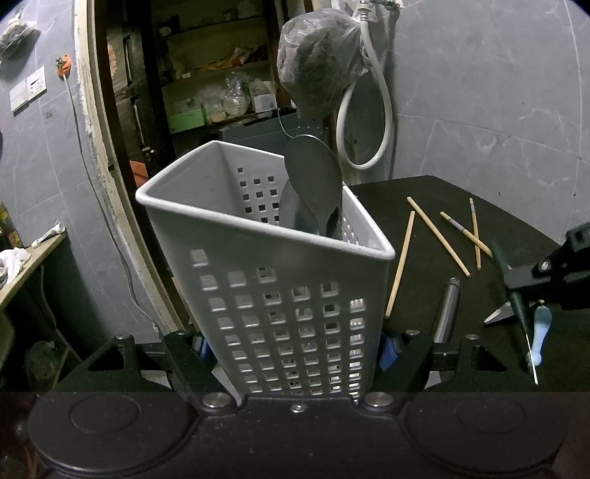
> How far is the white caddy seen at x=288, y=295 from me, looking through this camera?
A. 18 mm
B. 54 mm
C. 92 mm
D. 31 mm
C. 92 mm
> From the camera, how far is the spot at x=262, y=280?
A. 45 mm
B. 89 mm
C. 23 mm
B. 89 mm
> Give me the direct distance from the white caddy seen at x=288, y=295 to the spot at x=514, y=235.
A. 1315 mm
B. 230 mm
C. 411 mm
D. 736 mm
C. 411 mm
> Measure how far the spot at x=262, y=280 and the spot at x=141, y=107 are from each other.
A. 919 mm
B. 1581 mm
B. 1581 mm
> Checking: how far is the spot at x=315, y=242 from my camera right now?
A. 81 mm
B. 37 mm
A. 81 mm
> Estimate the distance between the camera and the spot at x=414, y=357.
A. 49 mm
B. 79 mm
B. 79 mm
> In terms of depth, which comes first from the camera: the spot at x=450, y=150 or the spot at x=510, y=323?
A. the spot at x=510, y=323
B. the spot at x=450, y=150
A. the spot at x=510, y=323
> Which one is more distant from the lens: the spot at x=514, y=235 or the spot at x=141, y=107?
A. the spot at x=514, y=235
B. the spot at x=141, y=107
B. the spot at x=141, y=107
